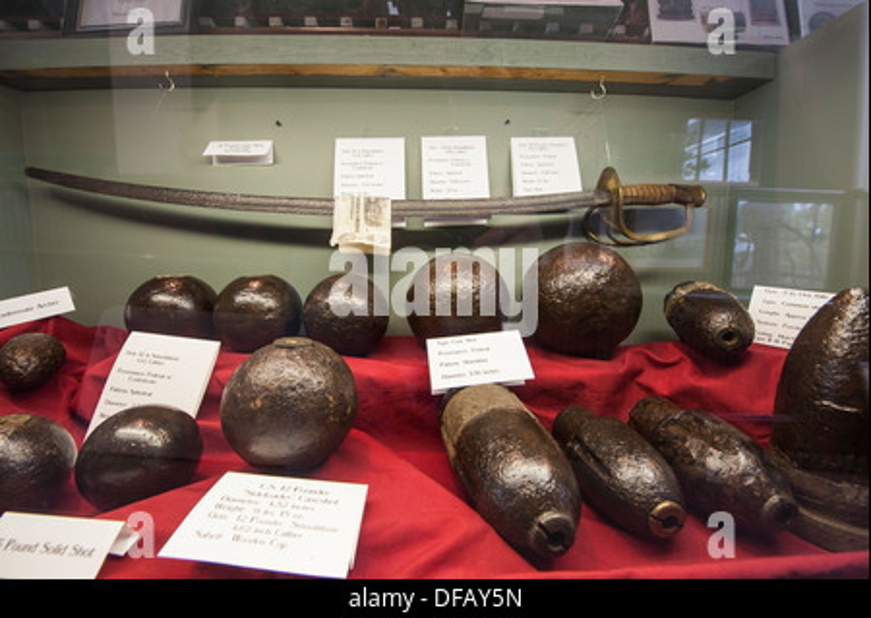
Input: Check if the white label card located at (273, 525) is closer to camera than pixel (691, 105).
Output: yep
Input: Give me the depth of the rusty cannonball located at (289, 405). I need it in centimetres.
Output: about 43.4 centimetres
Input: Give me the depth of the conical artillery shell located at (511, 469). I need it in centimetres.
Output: about 40.0 centimetres
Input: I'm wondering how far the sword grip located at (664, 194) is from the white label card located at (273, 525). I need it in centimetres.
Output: about 63.2 centimetres
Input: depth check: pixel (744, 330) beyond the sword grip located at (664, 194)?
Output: nope
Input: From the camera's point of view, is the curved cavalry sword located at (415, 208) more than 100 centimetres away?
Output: nope
